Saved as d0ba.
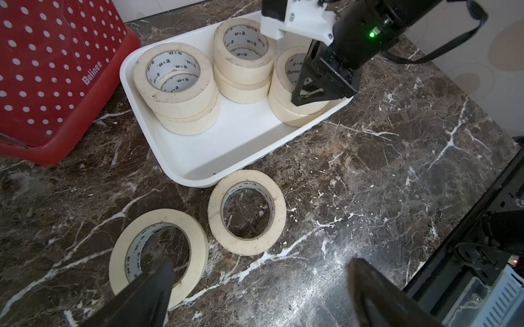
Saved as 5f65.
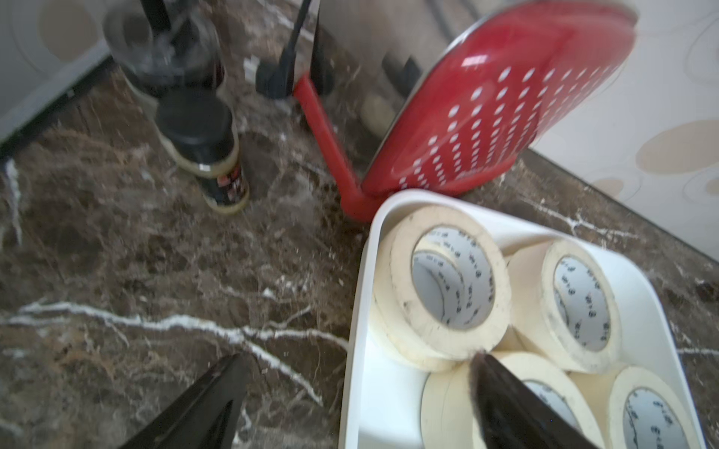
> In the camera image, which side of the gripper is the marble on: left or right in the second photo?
left
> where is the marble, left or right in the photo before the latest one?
right
